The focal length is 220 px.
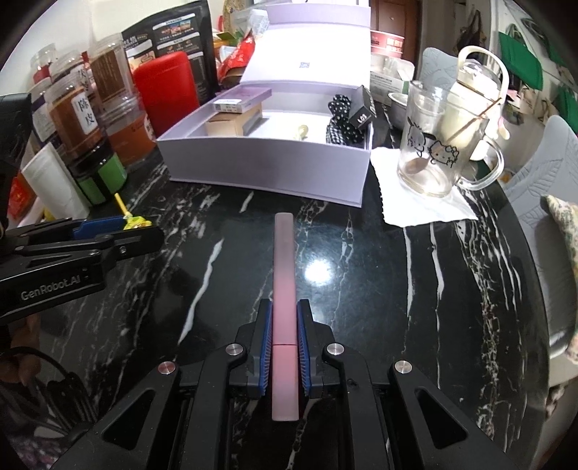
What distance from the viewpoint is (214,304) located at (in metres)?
0.15

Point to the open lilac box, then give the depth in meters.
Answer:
(275,170), 0.191 meters

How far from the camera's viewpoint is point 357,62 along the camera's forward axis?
0.27 metres

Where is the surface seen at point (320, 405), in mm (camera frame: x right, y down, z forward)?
(21, 94, 106)

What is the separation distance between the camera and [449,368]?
0.345ft

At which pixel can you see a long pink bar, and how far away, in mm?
(284, 275), 124 mm

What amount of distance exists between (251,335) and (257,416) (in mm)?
67

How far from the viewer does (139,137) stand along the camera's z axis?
24.6 cm

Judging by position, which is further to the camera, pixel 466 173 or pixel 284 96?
pixel 284 96

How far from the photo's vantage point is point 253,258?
16.9 centimetres

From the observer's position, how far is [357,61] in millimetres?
267

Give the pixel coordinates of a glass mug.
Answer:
[434, 145]

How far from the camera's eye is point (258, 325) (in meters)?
0.09

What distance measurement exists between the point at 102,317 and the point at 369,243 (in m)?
0.24

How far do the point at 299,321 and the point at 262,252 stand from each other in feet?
0.27

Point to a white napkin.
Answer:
[419, 203]

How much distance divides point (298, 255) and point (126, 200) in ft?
0.77

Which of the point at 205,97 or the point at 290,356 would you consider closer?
the point at 290,356

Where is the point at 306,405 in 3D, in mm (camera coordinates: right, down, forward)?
(13, 94, 106)

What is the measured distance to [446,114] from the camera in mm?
119

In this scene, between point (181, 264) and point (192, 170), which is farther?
point (192, 170)
